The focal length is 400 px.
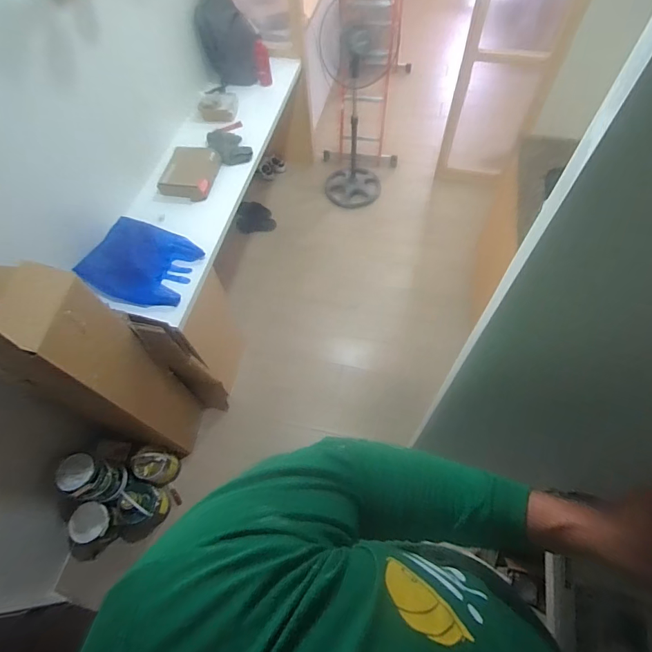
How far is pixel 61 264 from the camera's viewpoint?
1554 millimetres

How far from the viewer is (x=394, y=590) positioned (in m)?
0.244

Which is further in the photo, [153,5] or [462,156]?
[462,156]

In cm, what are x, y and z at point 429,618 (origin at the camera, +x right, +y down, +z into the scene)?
(6.2, 17.5, 24.1)

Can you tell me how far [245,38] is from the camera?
2.044 metres

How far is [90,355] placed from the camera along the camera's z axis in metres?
1.191

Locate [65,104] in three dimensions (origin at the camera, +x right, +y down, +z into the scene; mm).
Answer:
(-885, -753, 1373)

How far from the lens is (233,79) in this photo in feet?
7.021

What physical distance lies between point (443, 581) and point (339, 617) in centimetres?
11.2

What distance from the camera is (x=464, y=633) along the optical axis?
0.817ft

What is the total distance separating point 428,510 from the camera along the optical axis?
0.381m

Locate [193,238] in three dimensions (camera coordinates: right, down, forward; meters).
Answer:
(-0.549, -0.362, 1.674)

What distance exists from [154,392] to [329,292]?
1444 millimetres

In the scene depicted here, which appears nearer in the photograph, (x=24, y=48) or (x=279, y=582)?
(x=279, y=582)

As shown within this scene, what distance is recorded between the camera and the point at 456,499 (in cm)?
37.5

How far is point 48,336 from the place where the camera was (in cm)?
100.0

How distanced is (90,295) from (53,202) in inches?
22.28

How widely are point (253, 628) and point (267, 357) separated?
205.7cm

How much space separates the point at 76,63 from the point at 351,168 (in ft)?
5.347

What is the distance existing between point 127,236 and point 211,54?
1171 millimetres

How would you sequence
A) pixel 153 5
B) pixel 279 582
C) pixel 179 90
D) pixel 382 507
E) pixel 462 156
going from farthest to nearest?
pixel 462 156 > pixel 179 90 > pixel 153 5 > pixel 382 507 > pixel 279 582

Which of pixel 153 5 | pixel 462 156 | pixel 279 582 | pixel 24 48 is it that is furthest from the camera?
pixel 462 156

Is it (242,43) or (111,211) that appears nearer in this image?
(111,211)
